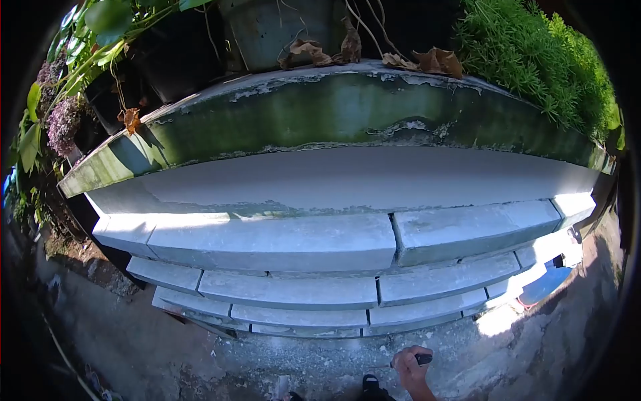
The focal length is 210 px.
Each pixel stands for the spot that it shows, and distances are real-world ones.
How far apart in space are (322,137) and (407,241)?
0.830 ft

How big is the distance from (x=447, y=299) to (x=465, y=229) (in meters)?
0.602

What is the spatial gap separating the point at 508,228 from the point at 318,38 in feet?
1.693

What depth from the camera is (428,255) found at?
0.351m

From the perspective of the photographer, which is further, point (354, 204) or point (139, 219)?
point (139, 219)

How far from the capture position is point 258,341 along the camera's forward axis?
1.265m

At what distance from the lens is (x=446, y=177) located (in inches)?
14.81

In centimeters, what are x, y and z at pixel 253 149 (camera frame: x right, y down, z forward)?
(-7.2, -5.6, 20.8)

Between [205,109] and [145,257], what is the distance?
94.1 centimetres

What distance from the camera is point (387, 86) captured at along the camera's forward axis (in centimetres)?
15.6

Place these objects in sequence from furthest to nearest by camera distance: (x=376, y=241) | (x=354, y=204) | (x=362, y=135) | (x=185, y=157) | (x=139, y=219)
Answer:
(x=139, y=219), (x=354, y=204), (x=376, y=241), (x=185, y=157), (x=362, y=135)

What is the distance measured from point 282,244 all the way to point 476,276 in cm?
64.1

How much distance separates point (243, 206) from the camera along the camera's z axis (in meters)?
0.405

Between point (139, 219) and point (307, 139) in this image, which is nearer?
point (307, 139)

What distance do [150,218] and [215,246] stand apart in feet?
1.037

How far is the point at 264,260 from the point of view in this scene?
1.255ft

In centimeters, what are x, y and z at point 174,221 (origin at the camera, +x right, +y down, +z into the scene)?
(-39.2, 5.2, 44.4)

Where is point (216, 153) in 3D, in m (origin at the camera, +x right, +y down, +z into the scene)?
(-0.120, -0.056, 0.211)

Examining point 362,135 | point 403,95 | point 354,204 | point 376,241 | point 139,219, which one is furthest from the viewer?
point 139,219

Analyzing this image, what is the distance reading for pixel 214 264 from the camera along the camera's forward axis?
41.0cm

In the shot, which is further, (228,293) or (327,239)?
(228,293)

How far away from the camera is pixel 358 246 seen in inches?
14.01

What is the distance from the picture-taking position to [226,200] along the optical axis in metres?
0.400
